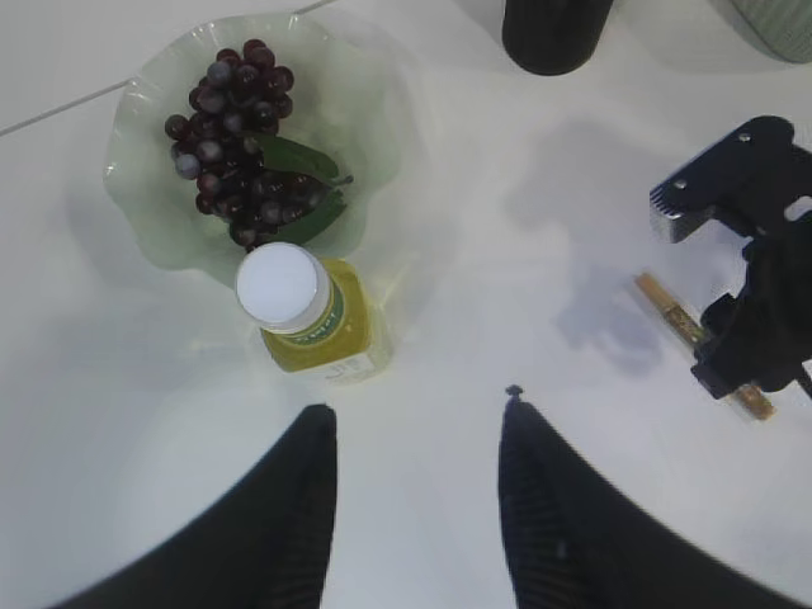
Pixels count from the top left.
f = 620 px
Are the gripper fingertips closer than 0.3 m to the bottle at (311, 319)? True or false?

True

